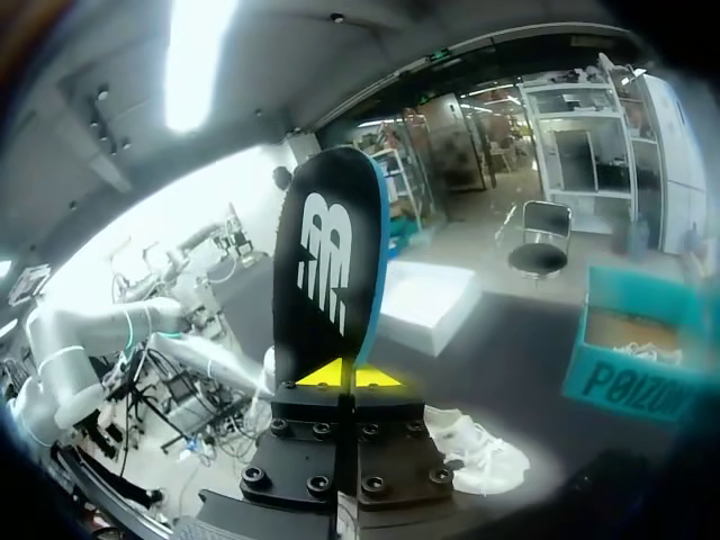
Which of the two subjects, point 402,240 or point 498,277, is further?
point 402,240

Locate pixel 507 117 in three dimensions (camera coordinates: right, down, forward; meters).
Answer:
(3.190, -3.186, 3.316)

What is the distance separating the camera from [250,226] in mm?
4372

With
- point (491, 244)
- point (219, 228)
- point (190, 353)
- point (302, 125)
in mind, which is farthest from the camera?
point (302, 125)

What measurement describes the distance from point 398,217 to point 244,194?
3.026m

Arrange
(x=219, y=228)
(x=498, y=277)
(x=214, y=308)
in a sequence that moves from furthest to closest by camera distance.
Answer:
(x=214, y=308), (x=498, y=277), (x=219, y=228)

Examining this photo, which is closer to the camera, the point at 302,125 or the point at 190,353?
the point at 190,353

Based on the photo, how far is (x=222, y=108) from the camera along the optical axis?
9.392 feet

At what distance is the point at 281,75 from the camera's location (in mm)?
2513

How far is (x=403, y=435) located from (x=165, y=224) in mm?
4669

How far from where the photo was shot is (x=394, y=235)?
3.373m

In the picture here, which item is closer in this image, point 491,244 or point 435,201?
point 491,244

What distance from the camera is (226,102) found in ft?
9.064

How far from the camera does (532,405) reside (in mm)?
322

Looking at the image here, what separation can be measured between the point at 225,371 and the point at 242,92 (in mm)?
4017

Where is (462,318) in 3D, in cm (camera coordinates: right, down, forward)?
(31.9, 13.4, 62.8)

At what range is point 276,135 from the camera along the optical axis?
4.310 meters

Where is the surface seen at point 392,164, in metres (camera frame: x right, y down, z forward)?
(0.612, -1.679, 3.407)

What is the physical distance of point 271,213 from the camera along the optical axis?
4.632m

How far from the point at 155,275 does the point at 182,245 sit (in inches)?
17.65

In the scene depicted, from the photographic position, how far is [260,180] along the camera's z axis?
4.373m

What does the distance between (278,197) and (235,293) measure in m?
3.494

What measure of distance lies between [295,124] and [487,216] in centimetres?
431.0
